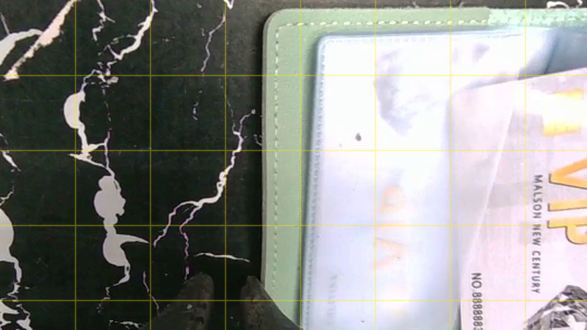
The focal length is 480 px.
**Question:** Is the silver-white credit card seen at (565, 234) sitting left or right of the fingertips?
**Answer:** Right

